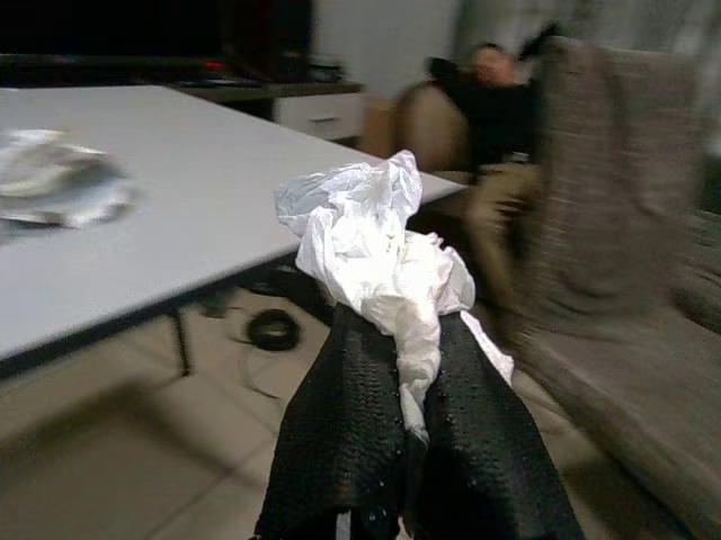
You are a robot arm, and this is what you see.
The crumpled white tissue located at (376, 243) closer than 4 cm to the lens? no
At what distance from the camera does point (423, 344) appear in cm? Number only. 6.8
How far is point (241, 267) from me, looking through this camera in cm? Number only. 32.2
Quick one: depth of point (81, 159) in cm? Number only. 36.0
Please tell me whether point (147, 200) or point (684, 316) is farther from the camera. point (684, 316)
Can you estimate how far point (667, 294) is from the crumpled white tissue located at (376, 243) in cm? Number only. 99.3
